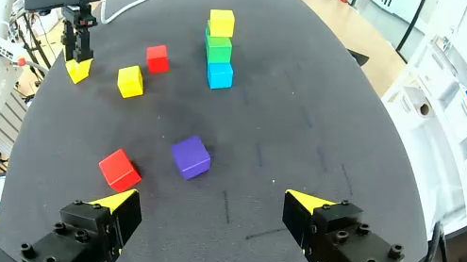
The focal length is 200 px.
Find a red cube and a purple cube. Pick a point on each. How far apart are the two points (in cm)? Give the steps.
Red cube: pixel (122, 176), depth ≈ 17.0 cm
Purple cube: pixel (192, 160), depth ≈ 18.5 cm
Difference in the image plane ≈ 7.0 cm
Depth difference = 18.5 - 17.0 = 1.5 cm
Straight-line distance = sqrt(difference in the image plane^2 + depth difference^2) = sqrt(7.0^2 + 1.5^2) = 7.2 cm
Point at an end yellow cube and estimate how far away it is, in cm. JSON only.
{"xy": [77, 71], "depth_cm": 26.3}
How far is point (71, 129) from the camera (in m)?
0.224
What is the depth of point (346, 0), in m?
3.141
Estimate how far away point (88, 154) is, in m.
0.208
